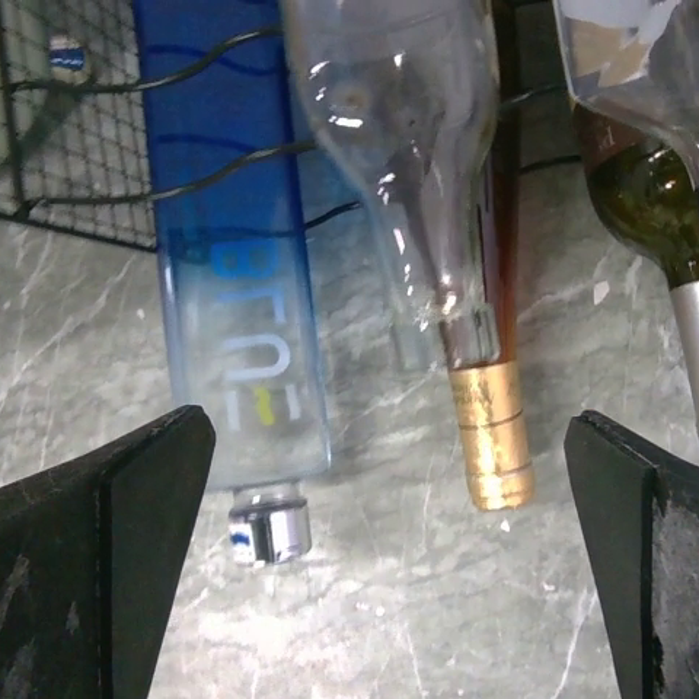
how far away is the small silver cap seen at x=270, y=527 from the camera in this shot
about 26.3cm
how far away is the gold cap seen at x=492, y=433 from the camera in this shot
about 26.5cm
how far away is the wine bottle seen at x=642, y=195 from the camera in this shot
about 24.1cm
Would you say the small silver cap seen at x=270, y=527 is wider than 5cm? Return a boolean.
false
